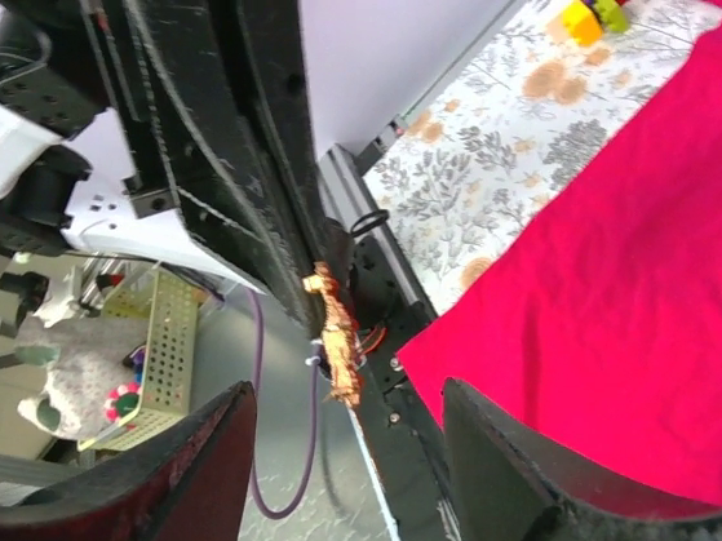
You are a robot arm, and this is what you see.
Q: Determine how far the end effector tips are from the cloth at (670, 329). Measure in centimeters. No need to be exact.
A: 34 cm.
